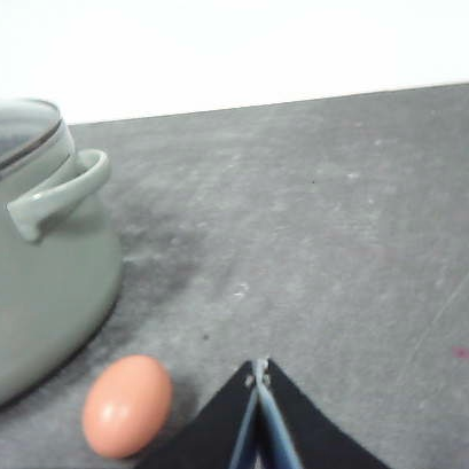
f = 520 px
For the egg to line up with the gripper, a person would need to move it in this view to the right.
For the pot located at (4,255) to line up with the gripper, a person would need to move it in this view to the right.
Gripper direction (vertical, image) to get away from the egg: up.
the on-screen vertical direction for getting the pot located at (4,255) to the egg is down
